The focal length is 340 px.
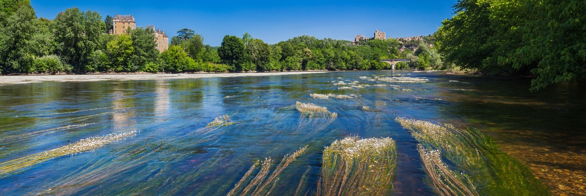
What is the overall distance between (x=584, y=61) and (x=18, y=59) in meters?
91.1

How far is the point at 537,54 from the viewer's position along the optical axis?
1229 centimetres

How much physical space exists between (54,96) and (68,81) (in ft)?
94.2

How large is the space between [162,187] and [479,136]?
9617 mm

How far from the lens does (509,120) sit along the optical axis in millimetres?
13883

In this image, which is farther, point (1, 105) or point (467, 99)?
point (467, 99)

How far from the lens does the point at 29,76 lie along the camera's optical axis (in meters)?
71.5

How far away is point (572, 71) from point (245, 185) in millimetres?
12768

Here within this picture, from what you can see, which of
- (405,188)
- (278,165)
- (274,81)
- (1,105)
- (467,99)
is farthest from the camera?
(274,81)

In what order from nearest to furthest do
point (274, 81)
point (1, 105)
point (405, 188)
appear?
point (405, 188) → point (1, 105) → point (274, 81)

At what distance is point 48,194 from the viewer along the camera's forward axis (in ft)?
20.0

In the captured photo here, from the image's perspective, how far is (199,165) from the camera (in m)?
7.83

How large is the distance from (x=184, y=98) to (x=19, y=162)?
17064 mm

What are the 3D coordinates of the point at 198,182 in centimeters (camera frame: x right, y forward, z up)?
(-189, 675, -169)

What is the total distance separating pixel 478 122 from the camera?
44.3ft

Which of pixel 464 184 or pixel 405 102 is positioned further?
pixel 405 102

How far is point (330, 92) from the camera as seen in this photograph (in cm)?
3033

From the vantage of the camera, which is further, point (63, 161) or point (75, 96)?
point (75, 96)

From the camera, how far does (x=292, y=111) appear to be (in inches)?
693

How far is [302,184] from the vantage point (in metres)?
6.68

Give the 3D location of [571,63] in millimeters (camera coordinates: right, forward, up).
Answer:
(9761, 11805, 1215)

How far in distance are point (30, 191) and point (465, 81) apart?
50899 mm

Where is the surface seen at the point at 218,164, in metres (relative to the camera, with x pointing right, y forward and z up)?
(-1.76, 7.95, -1.57)
